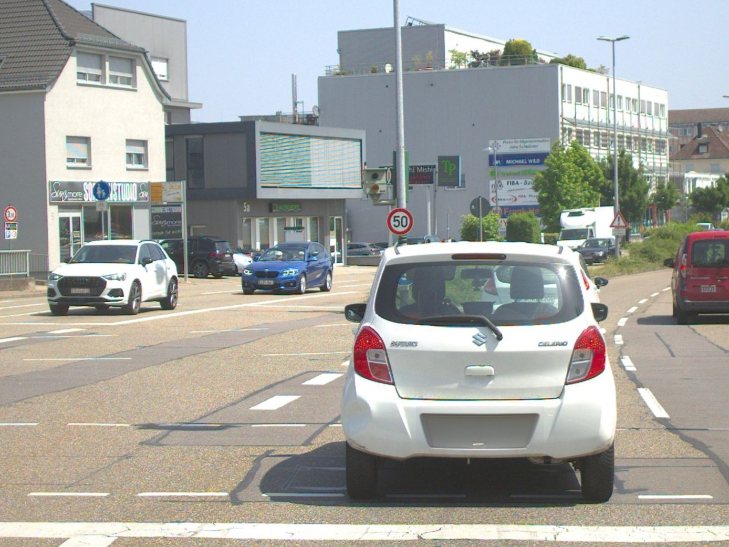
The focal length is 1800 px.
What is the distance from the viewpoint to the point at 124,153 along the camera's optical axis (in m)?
76.5

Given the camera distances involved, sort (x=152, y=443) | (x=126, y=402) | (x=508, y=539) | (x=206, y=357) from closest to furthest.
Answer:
(x=508, y=539)
(x=152, y=443)
(x=126, y=402)
(x=206, y=357)

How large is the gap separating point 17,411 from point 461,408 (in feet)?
24.3

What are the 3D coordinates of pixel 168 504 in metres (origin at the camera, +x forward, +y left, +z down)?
(10.61, 1.15, 1.35)

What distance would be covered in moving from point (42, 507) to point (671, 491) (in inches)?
151

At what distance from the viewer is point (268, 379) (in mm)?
20188

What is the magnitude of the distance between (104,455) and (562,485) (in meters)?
4.10

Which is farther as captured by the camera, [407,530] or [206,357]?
[206,357]

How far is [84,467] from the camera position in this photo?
40.6 feet

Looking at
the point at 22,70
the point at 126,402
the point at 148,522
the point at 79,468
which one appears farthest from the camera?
the point at 22,70

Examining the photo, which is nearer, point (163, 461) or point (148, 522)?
point (148, 522)

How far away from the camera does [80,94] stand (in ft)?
240

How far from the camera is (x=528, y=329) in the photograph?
34.1 ft

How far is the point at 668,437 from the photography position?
14402 millimetres

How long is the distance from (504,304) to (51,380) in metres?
10.6

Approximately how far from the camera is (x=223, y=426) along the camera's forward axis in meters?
15.1

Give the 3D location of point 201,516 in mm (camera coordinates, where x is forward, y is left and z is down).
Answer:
(10324, 933, 1380)

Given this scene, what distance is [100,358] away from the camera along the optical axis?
76.9 feet

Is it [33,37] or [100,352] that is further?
[33,37]

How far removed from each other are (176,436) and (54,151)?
59.3 metres

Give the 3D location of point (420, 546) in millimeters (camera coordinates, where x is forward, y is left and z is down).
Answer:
(9272, -291, 1393)

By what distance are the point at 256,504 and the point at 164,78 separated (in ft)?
230

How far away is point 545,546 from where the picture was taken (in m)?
9.26
